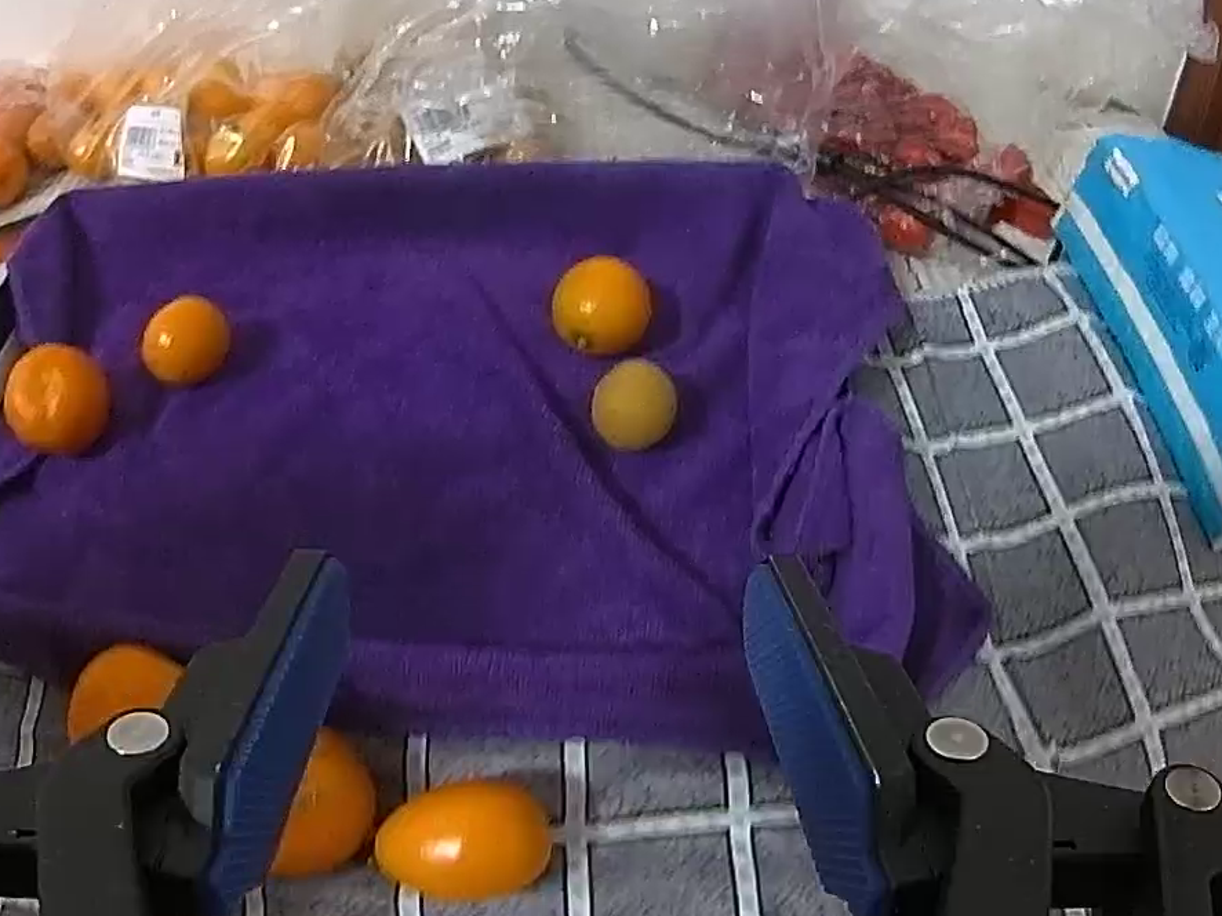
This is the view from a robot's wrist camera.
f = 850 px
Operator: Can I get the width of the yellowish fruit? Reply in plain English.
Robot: Width-wise, the yellowish fruit comes in at 2.7 cm.
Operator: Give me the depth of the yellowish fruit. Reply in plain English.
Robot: The distance between the lens and the yellowish fruit is 26.1 cm.
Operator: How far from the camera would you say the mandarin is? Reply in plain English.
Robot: The mandarin is at a depth of 26.5 cm.
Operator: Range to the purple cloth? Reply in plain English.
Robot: The purple cloth lies at roughly 26.6 cm from the camera.
